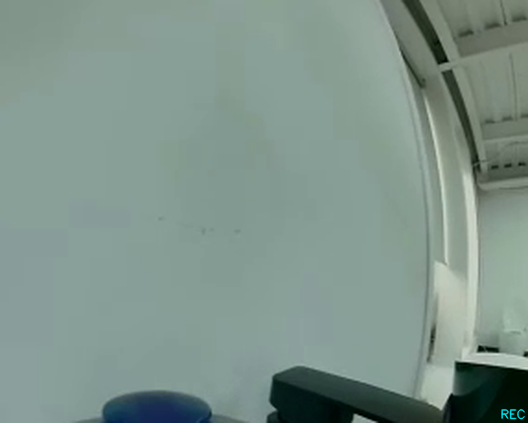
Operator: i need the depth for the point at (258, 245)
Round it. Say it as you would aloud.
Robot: twenty centimetres
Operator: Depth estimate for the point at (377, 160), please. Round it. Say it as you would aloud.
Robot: forty-three centimetres
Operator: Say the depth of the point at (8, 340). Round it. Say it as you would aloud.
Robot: eight centimetres
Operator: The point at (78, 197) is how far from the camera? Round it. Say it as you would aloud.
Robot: twelve centimetres
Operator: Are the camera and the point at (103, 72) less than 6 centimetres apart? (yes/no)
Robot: no
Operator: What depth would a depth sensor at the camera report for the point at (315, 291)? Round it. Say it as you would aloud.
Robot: twenty-five centimetres
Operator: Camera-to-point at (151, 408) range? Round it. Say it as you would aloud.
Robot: eight centimetres
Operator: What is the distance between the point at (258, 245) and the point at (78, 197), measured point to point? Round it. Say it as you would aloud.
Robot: thirteen centimetres
